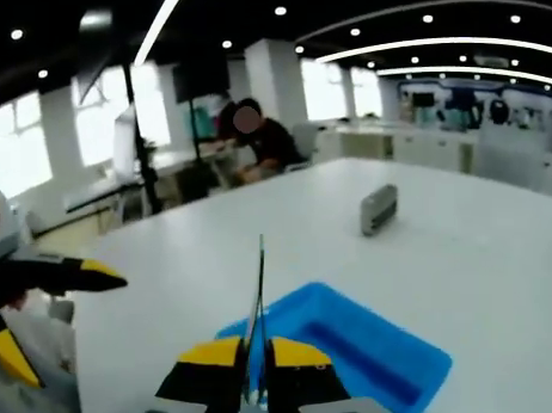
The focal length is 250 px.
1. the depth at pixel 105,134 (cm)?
approx. 320.2 cm
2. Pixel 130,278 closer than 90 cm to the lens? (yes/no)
yes
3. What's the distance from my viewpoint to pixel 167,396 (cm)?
approx. 5.1 cm
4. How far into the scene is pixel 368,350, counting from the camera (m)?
approx. 0.201 m
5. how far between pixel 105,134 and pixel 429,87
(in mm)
approx. 6186 mm
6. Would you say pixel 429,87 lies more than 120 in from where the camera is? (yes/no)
yes
